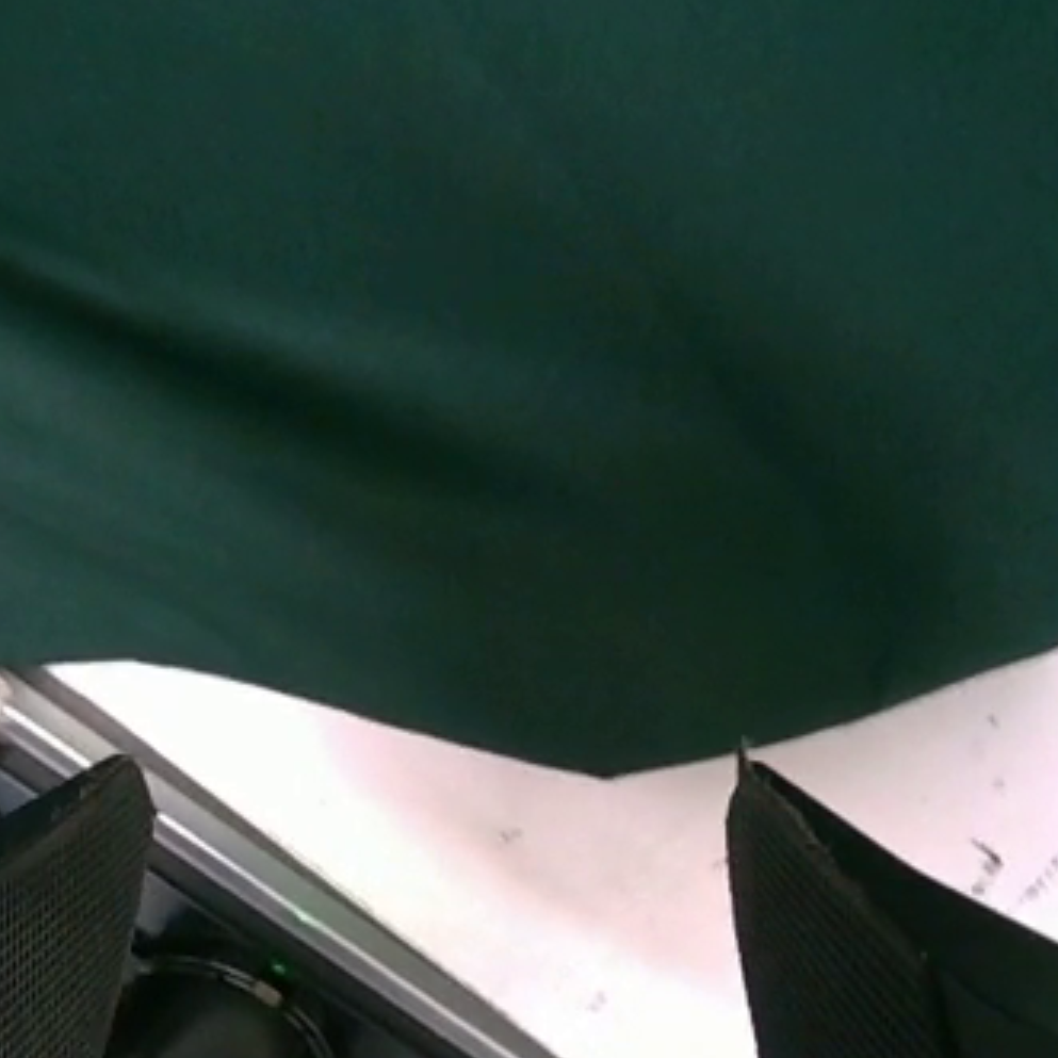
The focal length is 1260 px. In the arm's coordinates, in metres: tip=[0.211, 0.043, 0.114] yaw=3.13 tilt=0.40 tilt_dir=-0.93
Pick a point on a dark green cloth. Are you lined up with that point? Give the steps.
Dark green cloth: at (397, 295)
Where the gripper would land: (588, 465)
Error right in the picture ≈ -0.034 m
Error up in the picture ≈ 0.030 m
Picture right, in the arm's axes = (cos(yaw), sin(yaw)) = (cos(3.13), sin(3.13)) = (-1.000, 0.012)
Picture up, in the arm's axes = (-sin(yaw), cos(yaw)) = (-0.012, -1.000)
Move = error right × picture right + error up × picture up = -0.034 × (-1.000, 0.012) + 0.030 × (-0.012, -1.000) = (0.034, -0.030) m
Target = tip + move = (0.211, 0.043) + (0.034, -0.030) = (0.245, 0.013) m
Distance to move = √(0.034² + (-0.030)²) = 0.045 m
Lined up (within 0.02 m)? 0.045 ≥ 0.02, so no
